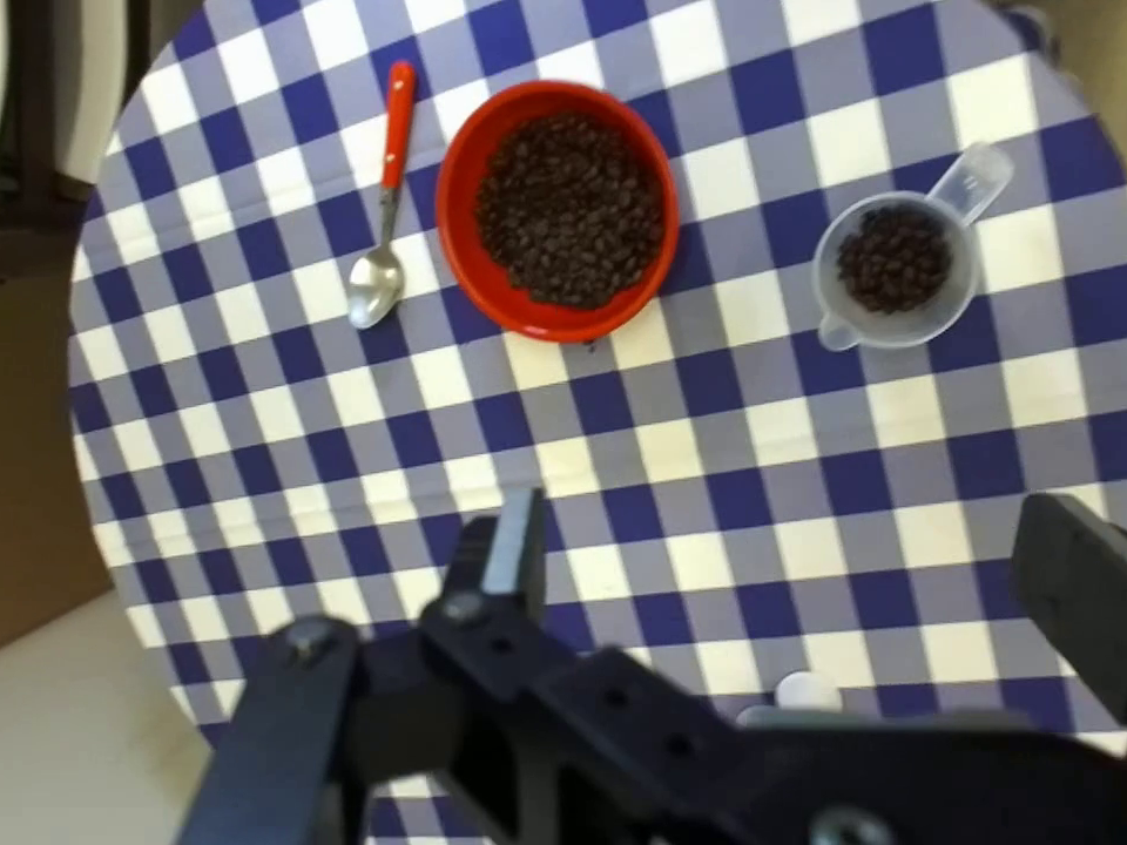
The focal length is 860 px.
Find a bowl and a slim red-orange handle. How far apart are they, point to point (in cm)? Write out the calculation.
Bowl: at (527, 101), depth ~ 53.2 cm
Slim red-orange handle: at (403, 74), depth ~ 59.7 cm
Difference in the image plane ~ 10.2 cm
Depth difference = 59.7 - 53.2 = 6.5 cm
Straight-line distance = sqrt(difference in the image plane**2 + depth difference**2) = sqrt(10.2**2 + 6.5**2) = 12.1 cm
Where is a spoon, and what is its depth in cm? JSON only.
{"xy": [376, 277], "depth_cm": 64.9}
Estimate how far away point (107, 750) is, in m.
1.158
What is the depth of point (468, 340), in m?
0.643
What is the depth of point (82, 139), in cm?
108.6
